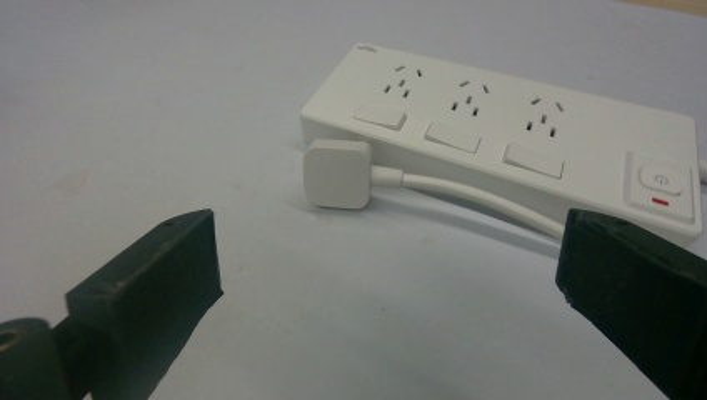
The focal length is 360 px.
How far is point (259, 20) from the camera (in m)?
0.341
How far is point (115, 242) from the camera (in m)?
0.206
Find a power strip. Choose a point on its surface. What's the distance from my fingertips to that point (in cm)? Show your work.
Where the fingertips would meet: pixel (381, 220), depth ≈ 11.2 cm
Power strip: pixel (562, 149), depth ≈ 19.5 cm
Forward = object depth - fingertip depth = 19.5 - 11.2 = 8.3 cm
Right of the fingertips ≈ 10.4 cm
Down from the fingertips ≈ -3.4 cm
Straight-line distance = √(forward² + right² + down²) = √(8.3² + 10.4² + (-3.4)²) = 13.7 cm
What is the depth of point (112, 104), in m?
0.280
